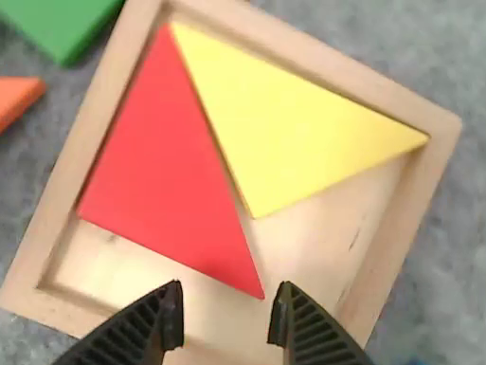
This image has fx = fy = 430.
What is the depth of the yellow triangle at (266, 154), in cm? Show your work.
Physical size ≈ 4.8 cm
Edges: (245, 201), (301, 78)
Size in the image = √((301 − 245)² + (201 − 78)²) = 135 px
Depth = focal length × physical size / size in the image = 430 × 4.8 / 135 = 15.3 cm
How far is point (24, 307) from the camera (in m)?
0.144
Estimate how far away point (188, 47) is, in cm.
14.7
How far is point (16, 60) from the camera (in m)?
0.144
